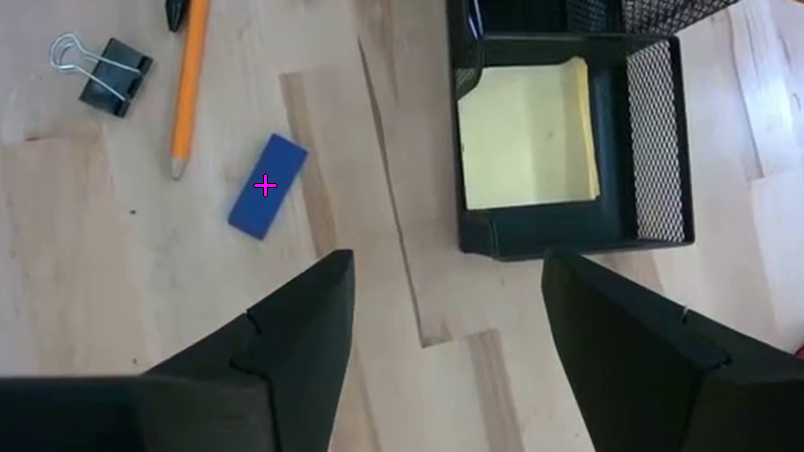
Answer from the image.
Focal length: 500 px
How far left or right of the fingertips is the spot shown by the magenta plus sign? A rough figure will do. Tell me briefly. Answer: Around 8 cm left.
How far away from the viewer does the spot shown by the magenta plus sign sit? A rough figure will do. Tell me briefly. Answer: Looks like 25 cm.
